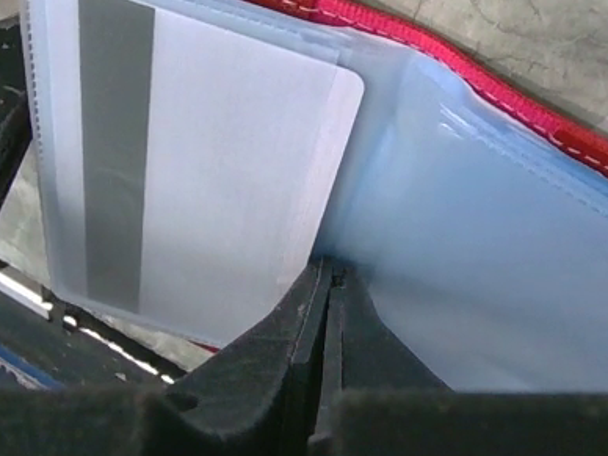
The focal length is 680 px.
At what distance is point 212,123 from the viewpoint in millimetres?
125

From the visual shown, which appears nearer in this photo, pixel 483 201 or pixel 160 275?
pixel 483 201

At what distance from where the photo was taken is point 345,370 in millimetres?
86

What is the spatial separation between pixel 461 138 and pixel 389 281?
40 millimetres

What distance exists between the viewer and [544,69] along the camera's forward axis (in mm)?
101

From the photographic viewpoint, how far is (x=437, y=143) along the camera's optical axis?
0.11 m

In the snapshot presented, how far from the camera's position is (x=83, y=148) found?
0.14 meters

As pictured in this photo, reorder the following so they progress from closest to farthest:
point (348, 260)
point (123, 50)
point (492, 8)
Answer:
point (492, 8), point (123, 50), point (348, 260)

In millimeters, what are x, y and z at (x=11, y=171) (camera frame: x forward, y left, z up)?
(151, 63, 12)

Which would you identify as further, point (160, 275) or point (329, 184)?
point (160, 275)

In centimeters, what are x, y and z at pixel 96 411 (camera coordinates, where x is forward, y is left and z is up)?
(3.4, 1.0, -0.9)

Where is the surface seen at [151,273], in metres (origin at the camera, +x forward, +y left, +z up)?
(0.161, 0.035, -0.010)

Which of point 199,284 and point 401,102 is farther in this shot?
point 199,284

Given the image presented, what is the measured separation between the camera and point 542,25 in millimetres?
97

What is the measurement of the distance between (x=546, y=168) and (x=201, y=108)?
2.40 inches

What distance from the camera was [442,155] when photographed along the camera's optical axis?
0.377ft

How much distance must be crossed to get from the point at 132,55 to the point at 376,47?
43 mm

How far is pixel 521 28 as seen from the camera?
99 millimetres

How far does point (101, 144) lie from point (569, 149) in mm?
88

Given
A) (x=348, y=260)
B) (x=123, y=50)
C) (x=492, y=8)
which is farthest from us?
(x=348, y=260)

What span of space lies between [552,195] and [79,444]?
93 millimetres

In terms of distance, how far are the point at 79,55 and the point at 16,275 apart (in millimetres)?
154

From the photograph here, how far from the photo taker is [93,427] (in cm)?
3.4
